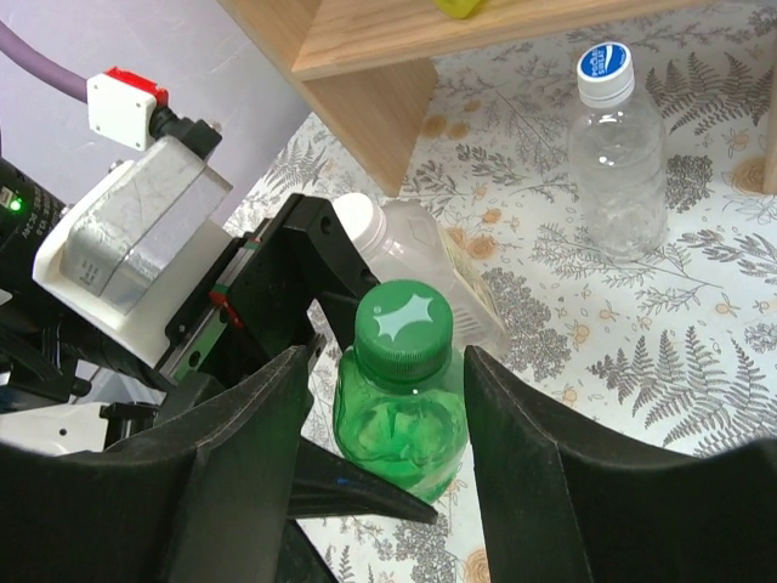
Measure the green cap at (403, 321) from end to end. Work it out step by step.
Real span: about 3.0 cm
Endpoints: (403, 281), (403, 380)
Span in the image = 380 - 281 = 99 px
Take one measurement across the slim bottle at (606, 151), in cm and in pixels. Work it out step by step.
Real span: about 6.3 cm
Endpoints: (568, 152), (664, 151)
Span in the image = sqrt((664 - 568)^2 + (152 - 151)^2) = 96 px
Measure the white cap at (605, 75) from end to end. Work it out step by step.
Real span: about 3.6 cm
Endpoints: (603, 43), (608, 107)
Span in the image = sqrt((608 - 603)^2 + (107 - 43)^2) = 64 px
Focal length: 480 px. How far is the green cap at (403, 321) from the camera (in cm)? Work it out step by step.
Depth = focal length * real span / span in the image = 480 * 3.0 / 99 = 14.5 cm
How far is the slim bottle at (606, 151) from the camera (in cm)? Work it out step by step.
Depth = focal length * real span / span in the image = 480 * 6.3 / 96 = 31.5 cm
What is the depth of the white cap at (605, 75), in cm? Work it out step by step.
Depth = focal length * real span / span in the image = 480 * 3.6 / 64 = 27.0 cm
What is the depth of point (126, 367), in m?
0.216
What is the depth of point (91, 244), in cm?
11.9
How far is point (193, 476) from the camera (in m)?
0.064
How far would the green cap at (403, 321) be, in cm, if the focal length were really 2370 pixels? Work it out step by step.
Depth = focal length * real span / span in the image = 2370 * 3.0 / 99 = 71.8 cm
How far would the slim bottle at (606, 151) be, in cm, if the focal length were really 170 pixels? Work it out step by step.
Depth = focal length * real span / span in the image = 170 * 6.3 / 96 = 11.2 cm
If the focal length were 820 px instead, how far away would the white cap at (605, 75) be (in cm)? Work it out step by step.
Depth = focal length * real span / span in the image = 820 * 3.6 / 64 = 46.1 cm
